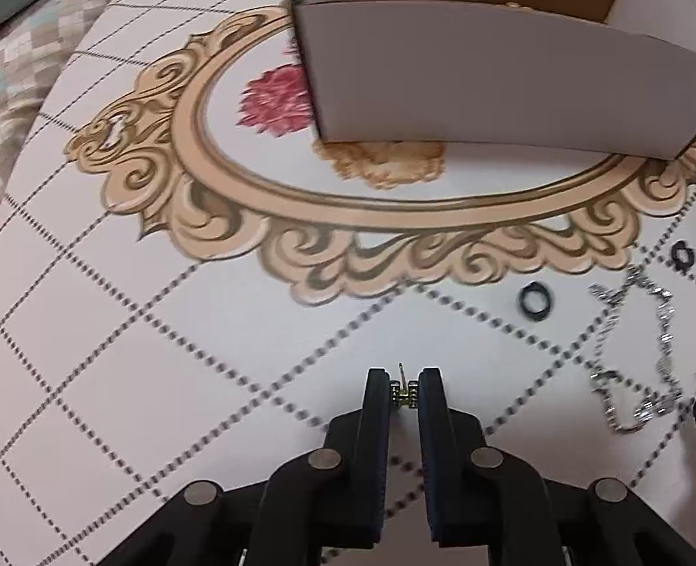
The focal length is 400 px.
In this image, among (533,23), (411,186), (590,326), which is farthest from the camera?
(411,186)

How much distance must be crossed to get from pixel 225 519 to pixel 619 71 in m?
0.174

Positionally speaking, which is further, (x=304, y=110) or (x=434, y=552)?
(x=304, y=110)

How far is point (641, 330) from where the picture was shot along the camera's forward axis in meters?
0.123

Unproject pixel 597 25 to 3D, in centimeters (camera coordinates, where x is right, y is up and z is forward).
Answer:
(7.4, 8.0, 8.7)

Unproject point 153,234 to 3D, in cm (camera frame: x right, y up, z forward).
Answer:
(-8.4, 2.0, 15.7)

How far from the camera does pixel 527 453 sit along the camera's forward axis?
0.381ft

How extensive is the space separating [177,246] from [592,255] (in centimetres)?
16.5

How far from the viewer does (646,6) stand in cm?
13.3

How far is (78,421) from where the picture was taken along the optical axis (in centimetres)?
13.4

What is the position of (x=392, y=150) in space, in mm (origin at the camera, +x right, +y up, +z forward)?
(18, 54, 157)

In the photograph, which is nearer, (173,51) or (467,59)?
(467,59)

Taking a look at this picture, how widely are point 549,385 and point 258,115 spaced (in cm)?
16.5

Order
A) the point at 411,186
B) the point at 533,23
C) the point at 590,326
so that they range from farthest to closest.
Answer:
the point at 411,186, the point at 590,326, the point at 533,23

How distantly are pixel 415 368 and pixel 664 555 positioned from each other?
0.315 feet

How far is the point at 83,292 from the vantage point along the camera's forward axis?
0.152m

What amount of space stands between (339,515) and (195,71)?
0.216 metres

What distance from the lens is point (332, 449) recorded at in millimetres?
87

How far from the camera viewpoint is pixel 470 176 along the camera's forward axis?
15.0 centimetres

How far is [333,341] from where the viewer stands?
0.135 meters

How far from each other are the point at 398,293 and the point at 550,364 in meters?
0.059

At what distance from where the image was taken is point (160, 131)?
0.578 ft
